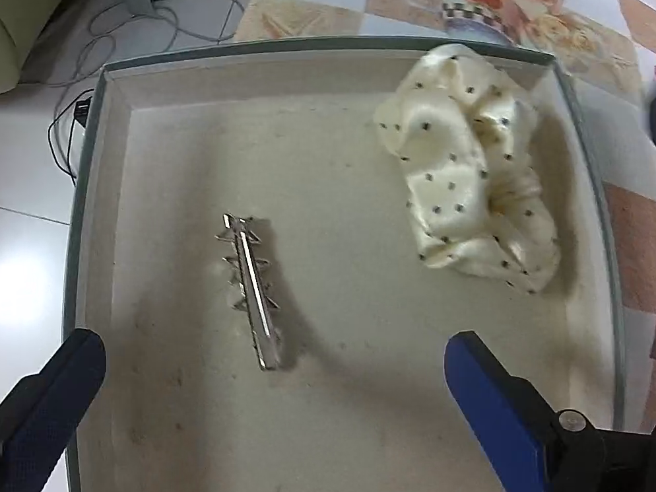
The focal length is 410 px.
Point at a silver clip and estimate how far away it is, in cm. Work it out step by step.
Pixel: (237, 230)
Opposite edges: (233, 215), (275, 368)
Span in the image = √((275 − 233)² + (368 − 215)²) = 159 px
Real span ≈ 6.3 cm
Depth = focal length × real span / span in the image = 410 × 6.3 / 159 = 16.2 cm
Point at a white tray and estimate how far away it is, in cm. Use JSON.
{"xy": [332, 487], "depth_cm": 13.4}
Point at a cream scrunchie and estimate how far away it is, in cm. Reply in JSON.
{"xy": [457, 123], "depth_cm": 12.2}
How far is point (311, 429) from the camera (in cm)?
14.3
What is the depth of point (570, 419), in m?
0.061
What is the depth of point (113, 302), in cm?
16.4
